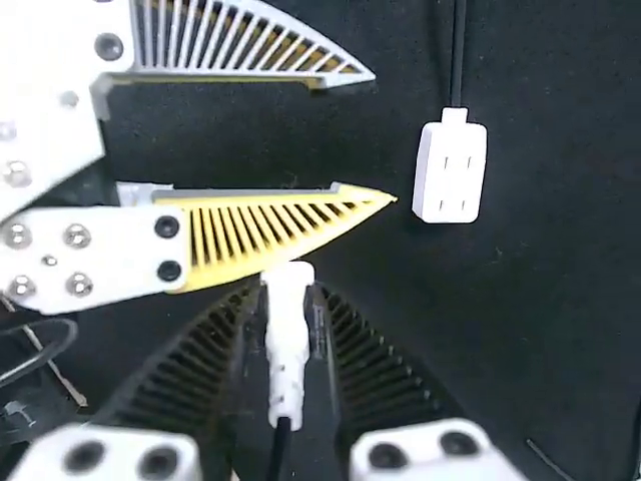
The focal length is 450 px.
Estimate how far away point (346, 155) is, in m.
0.243
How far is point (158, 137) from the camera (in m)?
0.233
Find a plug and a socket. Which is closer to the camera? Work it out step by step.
Plug: at (284, 351), depth ~ 12.1 cm
Socket: at (452, 172), depth ~ 23.1 cm
Compare the depths: 12.1 < 23.1
Answer: plug
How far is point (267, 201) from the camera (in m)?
0.123
